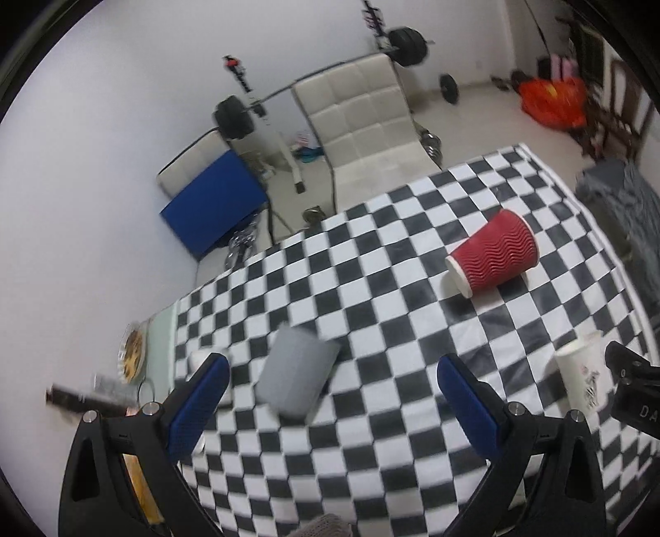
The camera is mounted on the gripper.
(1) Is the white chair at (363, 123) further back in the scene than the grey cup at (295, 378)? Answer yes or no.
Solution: Yes
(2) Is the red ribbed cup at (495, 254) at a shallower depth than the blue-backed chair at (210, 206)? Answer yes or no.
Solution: Yes
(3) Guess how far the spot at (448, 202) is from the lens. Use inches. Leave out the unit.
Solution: 15
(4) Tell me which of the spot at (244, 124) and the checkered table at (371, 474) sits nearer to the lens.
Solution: checkered table at (371, 474)
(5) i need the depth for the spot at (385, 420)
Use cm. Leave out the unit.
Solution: 28
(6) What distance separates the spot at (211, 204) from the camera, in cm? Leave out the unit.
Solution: 100
